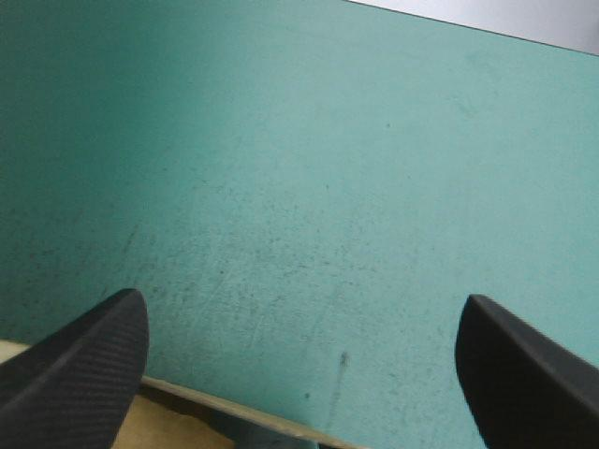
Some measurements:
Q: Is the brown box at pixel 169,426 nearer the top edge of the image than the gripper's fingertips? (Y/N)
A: N.
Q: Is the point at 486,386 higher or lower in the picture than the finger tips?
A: Lower.
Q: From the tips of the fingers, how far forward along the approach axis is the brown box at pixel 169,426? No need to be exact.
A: ~0.15m.
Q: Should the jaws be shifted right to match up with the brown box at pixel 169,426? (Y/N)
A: N.
